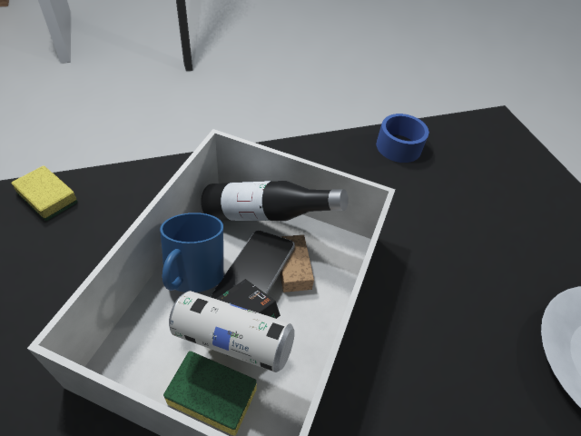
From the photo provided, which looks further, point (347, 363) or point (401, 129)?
point (401, 129)

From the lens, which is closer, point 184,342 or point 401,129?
point 184,342

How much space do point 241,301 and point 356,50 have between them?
2.275m

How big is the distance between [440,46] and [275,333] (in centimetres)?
260.6

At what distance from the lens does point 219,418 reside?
513 millimetres

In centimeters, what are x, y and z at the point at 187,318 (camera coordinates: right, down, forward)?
(-11.2, 10.9, 48.4)

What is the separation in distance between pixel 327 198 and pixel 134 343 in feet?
1.066

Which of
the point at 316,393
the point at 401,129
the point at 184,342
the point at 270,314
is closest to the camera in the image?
the point at 316,393

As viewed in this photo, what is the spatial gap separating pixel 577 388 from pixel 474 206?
0.332 meters

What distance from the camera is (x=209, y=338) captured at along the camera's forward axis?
1.565 ft

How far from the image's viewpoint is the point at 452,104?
2259 mm

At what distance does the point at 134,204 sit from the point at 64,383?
313 millimetres

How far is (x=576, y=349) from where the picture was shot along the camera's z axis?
0.636m

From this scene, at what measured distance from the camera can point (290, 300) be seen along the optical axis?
654 millimetres

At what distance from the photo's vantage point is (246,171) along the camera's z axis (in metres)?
0.738

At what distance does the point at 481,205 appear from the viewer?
81.0cm

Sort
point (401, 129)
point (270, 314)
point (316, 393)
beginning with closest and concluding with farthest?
point (316, 393) → point (270, 314) → point (401, 129)

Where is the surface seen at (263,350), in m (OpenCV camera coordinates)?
(-0.028, 0.136, 0.458)

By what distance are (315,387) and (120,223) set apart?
0.403 meters

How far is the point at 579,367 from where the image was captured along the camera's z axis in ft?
2.028

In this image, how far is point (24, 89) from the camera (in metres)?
2.090

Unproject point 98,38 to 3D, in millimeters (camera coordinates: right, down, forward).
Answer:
(-1044, -975, 2417)
